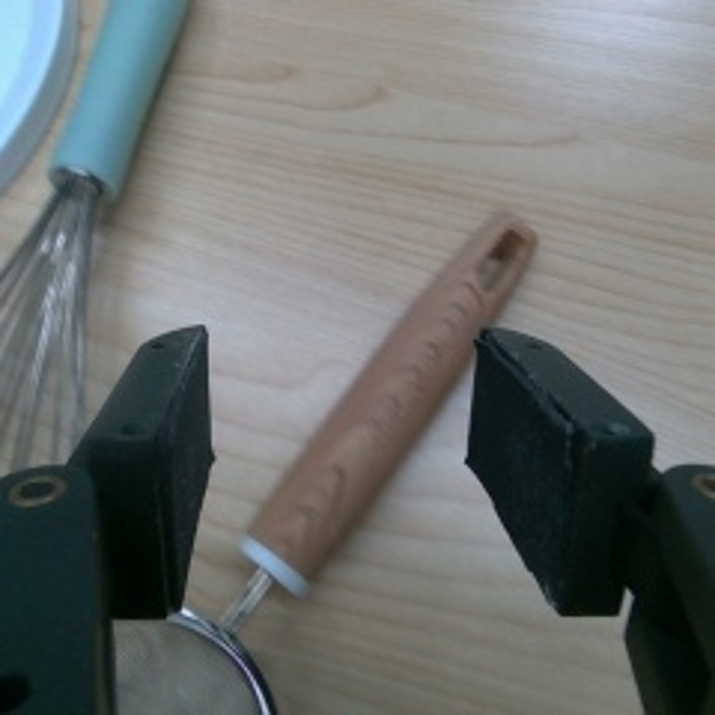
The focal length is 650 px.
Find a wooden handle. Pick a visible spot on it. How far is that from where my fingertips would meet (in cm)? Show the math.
Where the fingertips would meet: pixel (355, 394), depth ≈ 11.2 cm
Wooden handle: pixel (406, 397), depth ≈ 17.1 cm
Forward = object depth - fingertip depth = 17.1 - 11.2 = 5.9 cm
Right of the fingertips ≈ 1.8 cm
Down from the fingertips ≈ 0.4 cm
Total distance = √(forward² + right² + down²) = √(5.9² + 1.8² + 0.4²) = 6.2 cm
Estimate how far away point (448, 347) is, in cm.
17.7
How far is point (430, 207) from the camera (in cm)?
20.7
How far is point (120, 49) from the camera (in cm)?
21.0
